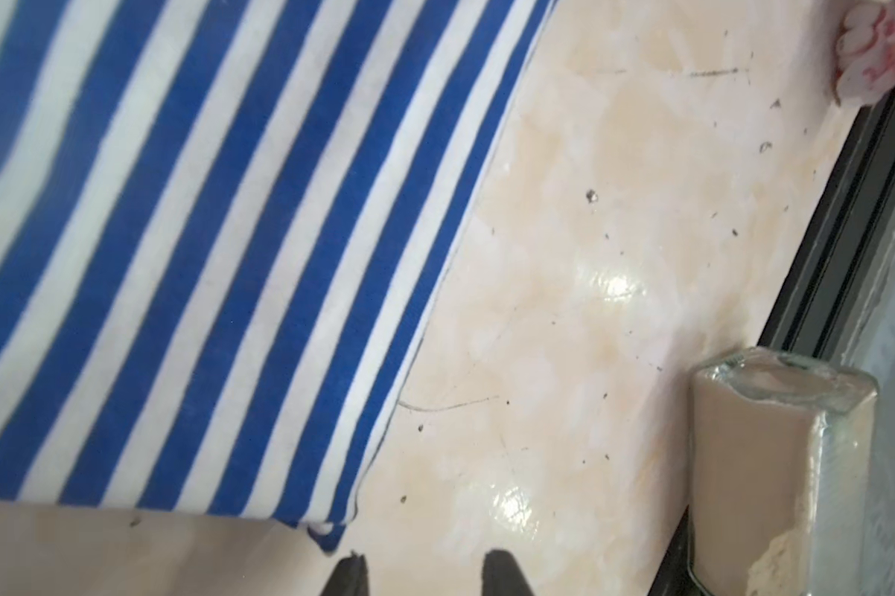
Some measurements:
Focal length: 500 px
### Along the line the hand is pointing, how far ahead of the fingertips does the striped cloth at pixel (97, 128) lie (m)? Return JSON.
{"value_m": 0.013}

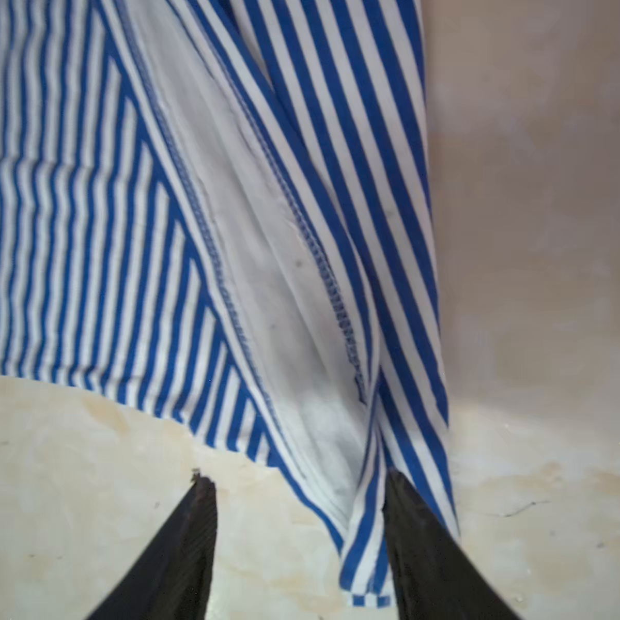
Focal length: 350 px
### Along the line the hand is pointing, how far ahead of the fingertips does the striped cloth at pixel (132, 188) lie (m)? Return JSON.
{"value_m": 0.087}

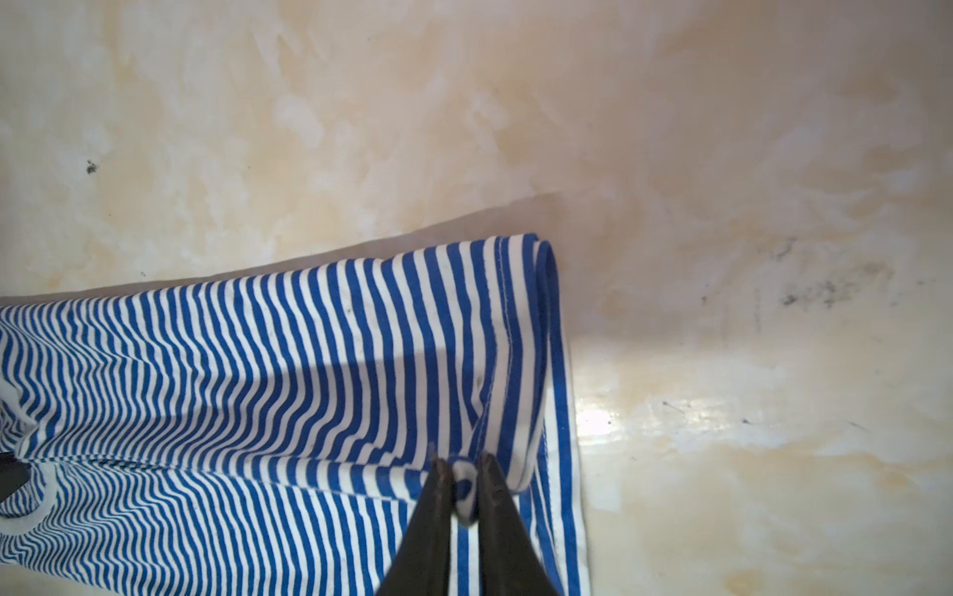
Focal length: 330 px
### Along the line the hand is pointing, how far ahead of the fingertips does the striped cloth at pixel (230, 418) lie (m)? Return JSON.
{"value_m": 0.066}

